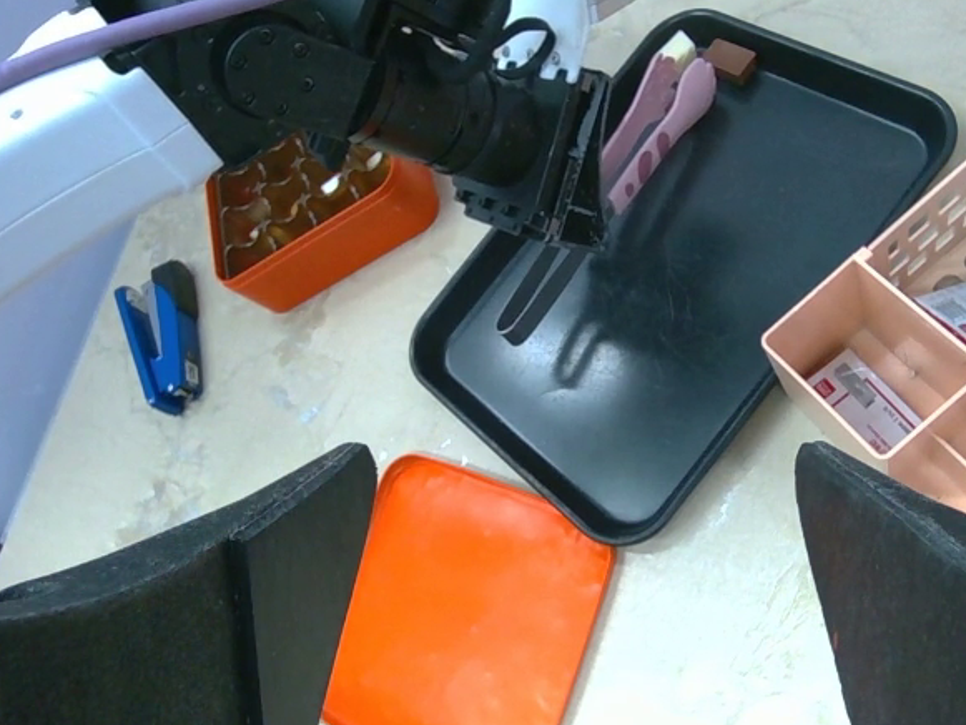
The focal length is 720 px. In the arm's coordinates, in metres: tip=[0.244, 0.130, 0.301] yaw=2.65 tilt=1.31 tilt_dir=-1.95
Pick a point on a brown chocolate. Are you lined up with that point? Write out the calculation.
Brown chocolate: at (730, 59)
Spot straight below the gripper: (791, 594)
Error right in the image ≈ 0.000 m
Error up in the image ≈ 0.363 m
Image right, in the arm's axes = (cos(yaw), sin(yaw)) = (cos(2.65), sin(2.65)) = (-0.882, 0.472)
Image up, in the arm's axes = (-sin(yaw), cos(yaw)) = (-0.472, -0.882)
Move = error right × image right + error up × image up = 0.000 × (-0.882, 0.472) + 0.363 × (-0.472, -0.882) = (-0.171, -0.320) m
Target = tip + move = (0.244, 0.130) + (-0.171, -0.320) = (0.073, -0.190) m
Distance to move = √((-0.171)² + (-0.320)²) = 0.363 m
Lined up (within 0.02 m)? 0.363 ≥ 0.02, so no
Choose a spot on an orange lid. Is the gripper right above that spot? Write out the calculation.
Orange lid: at (481, 577)
Spot straight below the gripper: (791, 594)
Error right in the image ≈ -0.196 m
Error up in the image ≈ 0.017 m
Image right, in the arm's axes = (cos(yaw), sin(yaw)) = (cos(2.65), sin(2.65)) = (-0.882, 0.472)
Image up, in the arm's axes = (-sin(yaw), cos(yaw)) = (-0.472, -0.882)
Move = error right × image right + error up × image up = -0.196 × (-0.882, 0.472) + 0.017 × (-0.472, -0.882) = (0.165, -0.108) m
Target = tip + move = (0.244, 0.130) + (0.165, -0.108) = (0.409, 0.022) m
Distance to move = √(0.165² + (-0.108)²) = 0.197 m
Lined up (within 0.02 m)? 0.197 ≥ 0.02, so no
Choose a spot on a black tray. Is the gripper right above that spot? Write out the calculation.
Black tray: at (609, 404)
Spot straight below the gripper: (791, 594)
Error right in the image ≈ -0.105 m
Error up in the image ≈ 0.124 m
Image right, in the arm's axes = (cos(yaw), sin(yaw)) = (cos(2.65), sin(2.65)) = (-0.882, 0.472)
Image up, in the arm's axes = (-sin(yaw), cos(yaw)) = (-0.472, -0.882)
Move = error right × image right + error up × image up = -0.105 × (-0.882, 0.472) + 0.124 × (-0.472, -0.882) = (0.034, -0.159) m
Target = tip + move = (0.244, 0.130) + (0.034, -0.159) = (0.278, -0.029) m
Distance to move = √(0.034² + (-0.159)²) = 0.163 m
Lined up (within 0.02 m)? 0.163 ≥ 0.02, so no
